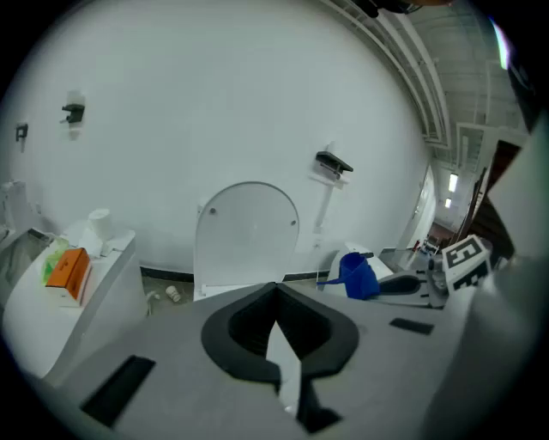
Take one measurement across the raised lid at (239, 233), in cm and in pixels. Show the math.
Actual span: about 34.1 cm
Edge pixels: (196, 233), (298, 233)
Apparent span = 298 - 196 = 102 px
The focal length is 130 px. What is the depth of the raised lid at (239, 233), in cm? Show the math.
Distance = focal length * actual span / apparent span = 130 * 34.1 / 102 = 43.5 cm
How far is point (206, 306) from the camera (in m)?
0.066
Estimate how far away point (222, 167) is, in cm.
62.4
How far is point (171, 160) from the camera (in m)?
0.524
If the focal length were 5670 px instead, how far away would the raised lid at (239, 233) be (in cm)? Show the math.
Distance = focal length * actual span / apparent span = 5670 * 34.1 / 102 = 1895.6 cm
